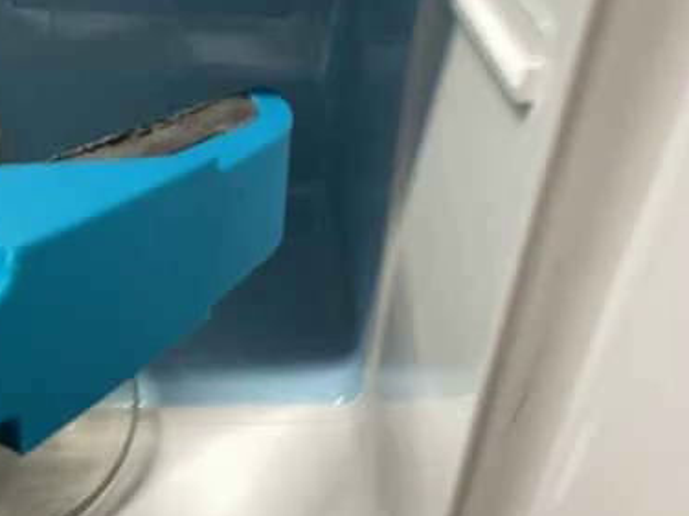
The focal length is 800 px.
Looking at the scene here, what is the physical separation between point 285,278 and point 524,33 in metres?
0.20

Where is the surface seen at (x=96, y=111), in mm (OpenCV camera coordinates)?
(-99, -59, 316)

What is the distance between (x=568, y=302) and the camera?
0.14 metres

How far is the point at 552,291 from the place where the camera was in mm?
140

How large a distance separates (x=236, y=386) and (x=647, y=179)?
0.18m

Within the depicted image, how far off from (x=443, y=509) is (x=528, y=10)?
0.361 ft

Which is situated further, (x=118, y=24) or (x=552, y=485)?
(x=118, y=24)

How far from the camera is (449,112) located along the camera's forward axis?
0.559 feet

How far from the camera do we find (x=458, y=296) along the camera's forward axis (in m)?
0.17

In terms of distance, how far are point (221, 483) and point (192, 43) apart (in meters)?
0.16

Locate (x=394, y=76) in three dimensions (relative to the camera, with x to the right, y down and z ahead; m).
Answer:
(0.014, -0.051, 0.220)

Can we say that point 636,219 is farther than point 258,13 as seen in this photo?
No

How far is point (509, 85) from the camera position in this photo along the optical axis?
13.0 centimetres

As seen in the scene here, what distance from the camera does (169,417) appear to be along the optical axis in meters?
0.26

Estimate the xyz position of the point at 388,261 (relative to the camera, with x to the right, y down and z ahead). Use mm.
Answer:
(13, 1, 229)

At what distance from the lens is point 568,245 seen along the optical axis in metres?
0.13

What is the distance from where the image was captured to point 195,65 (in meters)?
0.31

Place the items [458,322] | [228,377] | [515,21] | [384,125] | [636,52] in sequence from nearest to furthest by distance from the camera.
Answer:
[636,52] → [515,21] → [458,322] → [384,125] → [228,377]

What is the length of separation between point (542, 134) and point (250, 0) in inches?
7.96

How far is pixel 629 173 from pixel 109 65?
0.24 m

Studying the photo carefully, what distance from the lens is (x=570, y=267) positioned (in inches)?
5.33

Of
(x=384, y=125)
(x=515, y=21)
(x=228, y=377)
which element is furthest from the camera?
(x=228, y=377)

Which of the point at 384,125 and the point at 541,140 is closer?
the point at 541,140
